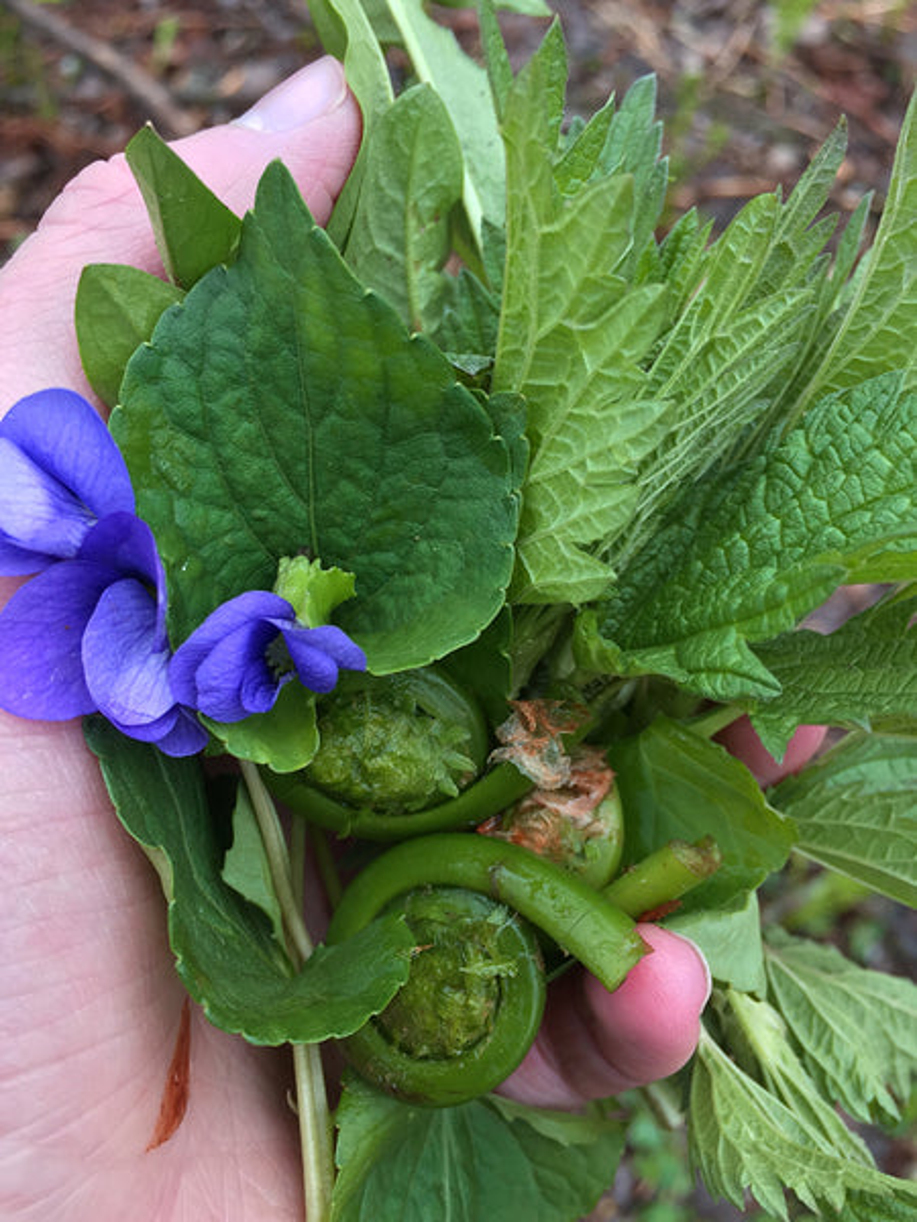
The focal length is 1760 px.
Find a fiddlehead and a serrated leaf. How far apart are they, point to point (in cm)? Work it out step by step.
Fiddlehead: pixel (471, 960), depth: about 19.7 cm
Serrated leaf: pixel (316, 449), depth: about 19.1 cm
Gap in the image plane: about 5.9 cm
Depth gap = 19.7 - 19.1 = 0.6 cm
Total distance = sqrt(gap in the image plane^2 + depth gap^2) = sqrt(5.9^2 + 0.6^2) = 5.9 cm
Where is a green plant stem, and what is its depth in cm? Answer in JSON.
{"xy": [302, 1053], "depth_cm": 20.3}
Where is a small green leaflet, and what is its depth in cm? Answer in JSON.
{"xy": [571, 349], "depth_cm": 18.1}
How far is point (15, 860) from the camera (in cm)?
19.0
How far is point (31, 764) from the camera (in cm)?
19.2
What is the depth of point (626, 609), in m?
0.21
